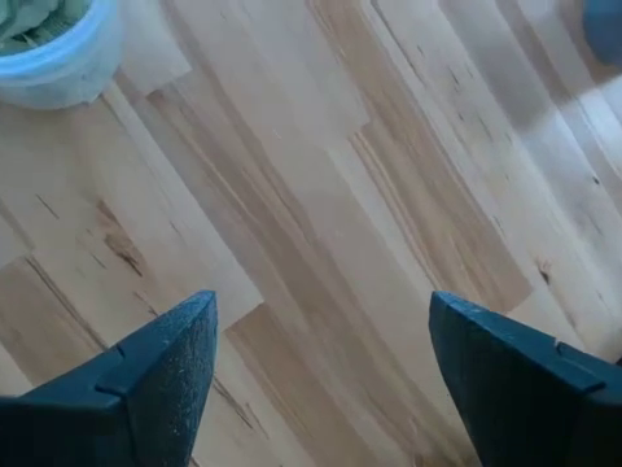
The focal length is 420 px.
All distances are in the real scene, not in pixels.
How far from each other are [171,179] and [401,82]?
0.170 meters

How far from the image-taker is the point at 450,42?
310mm

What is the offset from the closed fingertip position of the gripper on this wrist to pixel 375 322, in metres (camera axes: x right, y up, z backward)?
(0.037, -0.040, -0.173)

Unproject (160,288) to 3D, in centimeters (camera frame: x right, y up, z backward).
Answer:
(-9.0, -3.3, -24.5)

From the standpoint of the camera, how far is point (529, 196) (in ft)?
1.057

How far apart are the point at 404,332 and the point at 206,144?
0.587 ft

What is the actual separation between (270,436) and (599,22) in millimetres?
385

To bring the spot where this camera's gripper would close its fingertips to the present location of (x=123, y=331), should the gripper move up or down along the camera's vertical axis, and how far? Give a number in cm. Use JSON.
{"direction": "down", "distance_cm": 3.8}

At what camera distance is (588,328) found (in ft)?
1.085

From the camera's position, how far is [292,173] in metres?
0.272

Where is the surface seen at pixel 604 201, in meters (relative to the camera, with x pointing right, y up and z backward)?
(0.230, 0.025, -0.341)

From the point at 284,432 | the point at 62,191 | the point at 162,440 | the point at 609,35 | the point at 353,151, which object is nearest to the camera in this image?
the point at 162,440

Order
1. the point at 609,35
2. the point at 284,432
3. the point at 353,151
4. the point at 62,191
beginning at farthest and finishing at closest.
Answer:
the point at 609,35 → the point at 353,151 → the point at 284,432 → the point at 62,191

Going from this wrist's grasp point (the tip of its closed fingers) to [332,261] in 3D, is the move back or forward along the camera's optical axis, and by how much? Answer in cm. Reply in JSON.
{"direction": "forward", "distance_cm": 16.7}

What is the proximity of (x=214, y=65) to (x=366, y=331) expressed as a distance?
0.645ft

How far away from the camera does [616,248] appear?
1.123 feet

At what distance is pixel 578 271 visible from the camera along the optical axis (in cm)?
33.1

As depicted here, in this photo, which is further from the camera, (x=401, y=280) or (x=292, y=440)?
(x=401, y=280)

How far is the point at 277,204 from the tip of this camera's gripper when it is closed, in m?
0.165

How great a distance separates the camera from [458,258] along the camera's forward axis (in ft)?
0.991

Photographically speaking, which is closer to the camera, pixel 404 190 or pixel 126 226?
pixel 126 226

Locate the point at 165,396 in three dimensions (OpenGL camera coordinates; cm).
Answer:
(-2.5, -2.8, -7.1)

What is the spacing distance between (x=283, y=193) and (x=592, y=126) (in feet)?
0.845

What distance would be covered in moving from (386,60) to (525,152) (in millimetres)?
126

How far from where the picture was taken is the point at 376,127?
29.0 cm

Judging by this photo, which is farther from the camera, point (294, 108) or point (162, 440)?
point (294, 108)

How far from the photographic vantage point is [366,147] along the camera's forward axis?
11.31 inches
